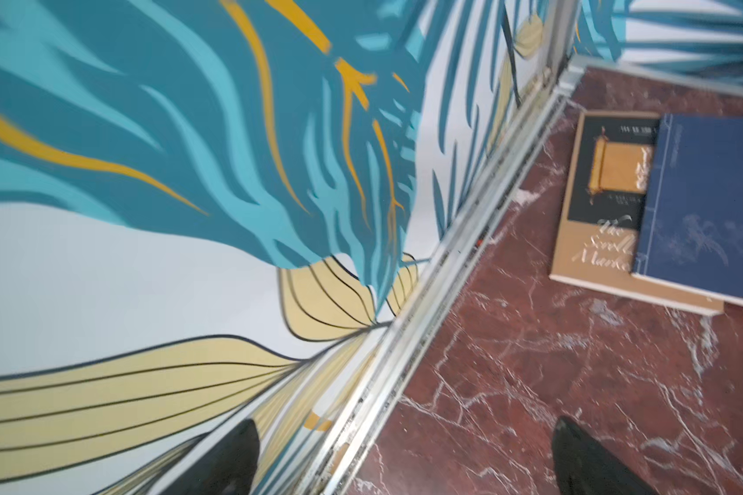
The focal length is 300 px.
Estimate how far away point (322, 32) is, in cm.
14.9
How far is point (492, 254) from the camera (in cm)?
35.8
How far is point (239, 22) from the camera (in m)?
0.118
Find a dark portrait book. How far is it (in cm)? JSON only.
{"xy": [614, 139], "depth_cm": 34.7}
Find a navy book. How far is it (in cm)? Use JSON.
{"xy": [734, 218], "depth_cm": 28.0}
